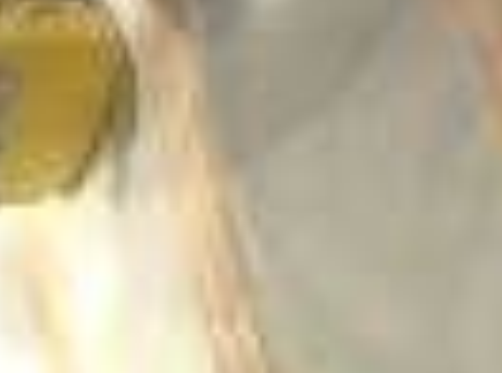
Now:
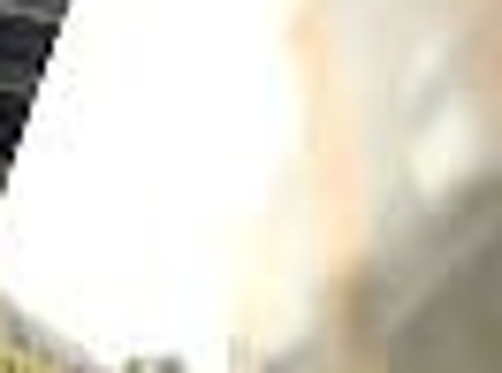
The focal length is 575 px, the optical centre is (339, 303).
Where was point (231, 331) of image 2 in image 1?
out of view
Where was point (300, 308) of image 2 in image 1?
out of view
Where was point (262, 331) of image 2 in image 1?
out of view
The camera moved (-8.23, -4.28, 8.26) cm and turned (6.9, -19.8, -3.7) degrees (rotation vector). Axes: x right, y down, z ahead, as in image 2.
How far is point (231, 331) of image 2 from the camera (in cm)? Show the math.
In image 1: out of view, so can't triangulate
Estimated depth ≈ 21.0 cm
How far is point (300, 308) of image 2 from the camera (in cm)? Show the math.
In image 1: out of view, so can't triangulate
Estimated depth ≈ 17.7 cm
